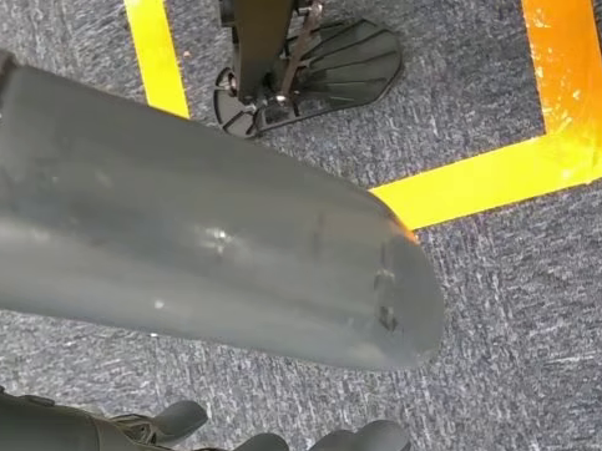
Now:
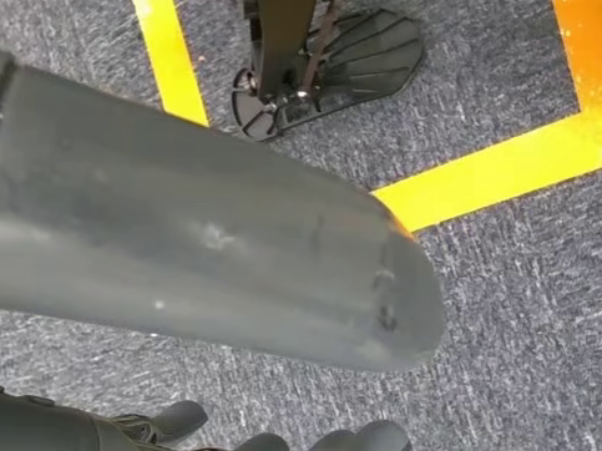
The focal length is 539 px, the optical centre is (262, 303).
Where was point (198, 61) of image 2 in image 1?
[183, 56]
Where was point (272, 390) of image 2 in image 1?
[239, 384]
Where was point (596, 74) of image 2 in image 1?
[562, 98]
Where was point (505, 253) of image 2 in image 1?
[467, 265]
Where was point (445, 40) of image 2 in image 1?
[423, 54]
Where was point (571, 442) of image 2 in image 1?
[518, 449]
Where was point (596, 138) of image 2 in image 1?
[558, 160]
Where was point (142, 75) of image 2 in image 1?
[127, 66]
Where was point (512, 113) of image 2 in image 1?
[482, 130]
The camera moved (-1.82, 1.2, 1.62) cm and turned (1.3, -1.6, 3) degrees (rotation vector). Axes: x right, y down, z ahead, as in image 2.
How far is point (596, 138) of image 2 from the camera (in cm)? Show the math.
Match in image 1: (558, 160)
Lens distortion: small
Corrected for the turn = (558, 160) rotated by (-1.3, 1.6, -3) degrees = (568, 155)
Parallax in x = 568 - 596 = -28 px
Pixels from centre = 568 - 262 = 306 px
Depth = (focal length * move right - pixels from centre * move ahead) / parallax = (539 * (-1.82) - 306 * 1.62) / (-28) = (-980.98 - 495.72) / (-28) = -1476.7 / (-28) = 52.7 cm
